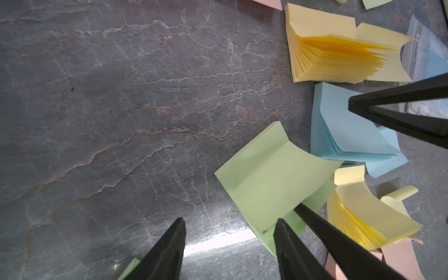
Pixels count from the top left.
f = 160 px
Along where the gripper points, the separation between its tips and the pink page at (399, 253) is 58 mm.
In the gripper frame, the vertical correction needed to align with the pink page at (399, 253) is 133 mm down.
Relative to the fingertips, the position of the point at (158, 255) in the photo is lower.
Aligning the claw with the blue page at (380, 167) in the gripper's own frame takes 200 mm right and 36 mm down.
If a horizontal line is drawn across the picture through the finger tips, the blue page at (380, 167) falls above it.
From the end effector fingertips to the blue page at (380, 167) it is 228 mm.
